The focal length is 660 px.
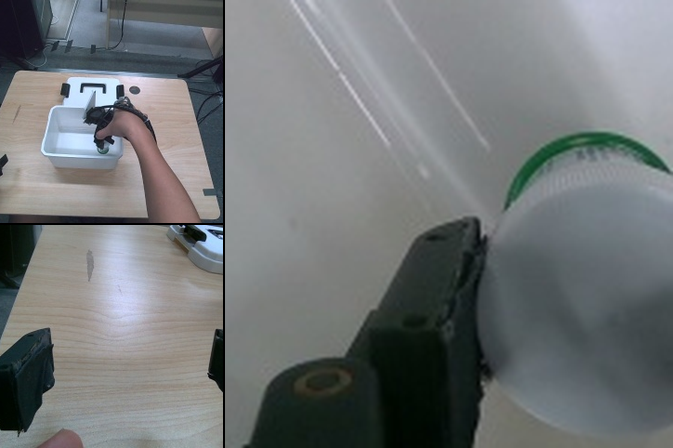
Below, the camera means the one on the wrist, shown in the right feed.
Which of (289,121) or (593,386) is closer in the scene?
(593,386)

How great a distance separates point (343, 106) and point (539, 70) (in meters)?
0.058

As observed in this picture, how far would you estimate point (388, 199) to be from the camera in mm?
201

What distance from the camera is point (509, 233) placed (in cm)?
8.7

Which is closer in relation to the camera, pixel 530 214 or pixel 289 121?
pixel 530 214

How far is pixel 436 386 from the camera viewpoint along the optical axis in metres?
0.073

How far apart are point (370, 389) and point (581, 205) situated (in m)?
0.035

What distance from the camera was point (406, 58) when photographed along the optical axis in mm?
192

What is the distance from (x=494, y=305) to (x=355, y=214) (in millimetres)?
101

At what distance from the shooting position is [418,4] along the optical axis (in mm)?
187

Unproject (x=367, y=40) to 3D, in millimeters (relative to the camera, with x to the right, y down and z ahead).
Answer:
(-22, -52, 194)

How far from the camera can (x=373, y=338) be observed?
7.4 cm

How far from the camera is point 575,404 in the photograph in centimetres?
8.7

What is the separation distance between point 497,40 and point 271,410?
0.140 metres

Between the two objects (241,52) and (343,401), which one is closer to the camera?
(343,401)

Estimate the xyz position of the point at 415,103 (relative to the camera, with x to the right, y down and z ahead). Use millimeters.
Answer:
(-9, -35, 195)

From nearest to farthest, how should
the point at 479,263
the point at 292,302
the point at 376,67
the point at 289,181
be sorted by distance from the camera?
1. the point at 479,263
2. the point at 292,302
3. the point at 289,181
4. the point at 376,67

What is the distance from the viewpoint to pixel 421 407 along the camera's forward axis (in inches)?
2.91

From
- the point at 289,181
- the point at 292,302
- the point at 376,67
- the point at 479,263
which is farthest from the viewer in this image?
the point at 376,67

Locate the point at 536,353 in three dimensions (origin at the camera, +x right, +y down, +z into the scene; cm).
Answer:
(1.2, 1.7, 8.7)

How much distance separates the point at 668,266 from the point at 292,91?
0.130 m

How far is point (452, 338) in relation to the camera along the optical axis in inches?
2.92
